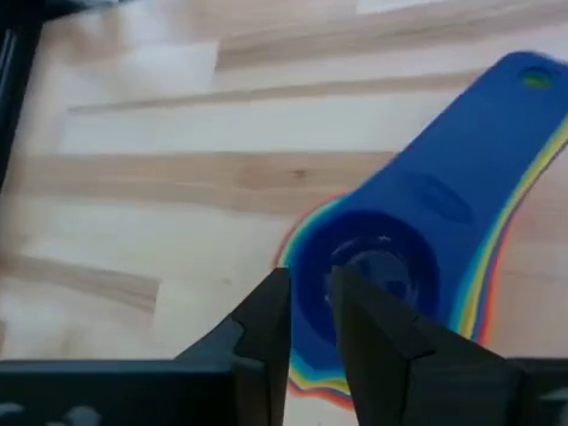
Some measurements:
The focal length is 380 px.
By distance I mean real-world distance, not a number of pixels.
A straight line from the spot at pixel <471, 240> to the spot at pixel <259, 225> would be six inches long.
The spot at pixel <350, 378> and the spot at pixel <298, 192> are six inches apart.
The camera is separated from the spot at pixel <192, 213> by eleven inches.
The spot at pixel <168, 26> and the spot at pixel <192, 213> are seven inches apart.
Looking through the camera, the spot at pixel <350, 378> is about three inches away.
